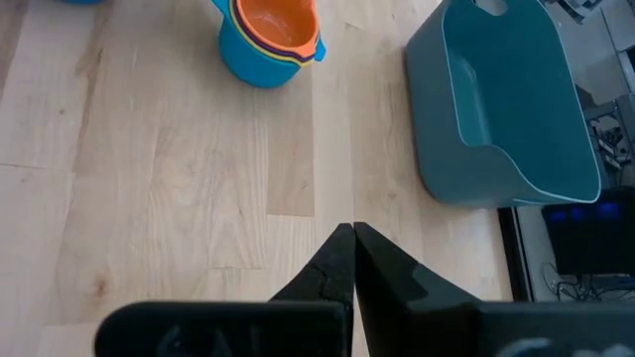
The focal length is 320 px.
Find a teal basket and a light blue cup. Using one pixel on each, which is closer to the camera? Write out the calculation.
Teal basket: pixel (492, 105), depth ≈ 48.2 cm
Light blue cup: pixel (259, 69), depth ≈ 27.6 cm
Comparison: 27.6 < 48.2
Answer: light blue cup
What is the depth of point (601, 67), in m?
3.433
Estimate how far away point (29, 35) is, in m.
0.225
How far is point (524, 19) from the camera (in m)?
0.428
